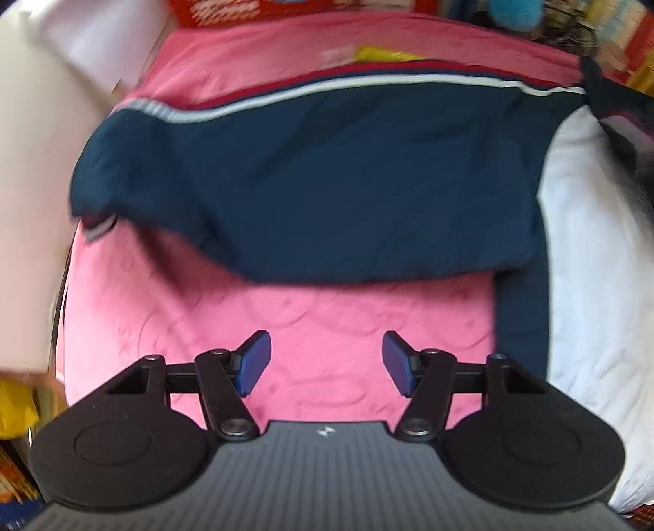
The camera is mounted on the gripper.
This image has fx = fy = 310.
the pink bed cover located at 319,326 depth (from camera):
0.18 meters
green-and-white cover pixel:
Not in view
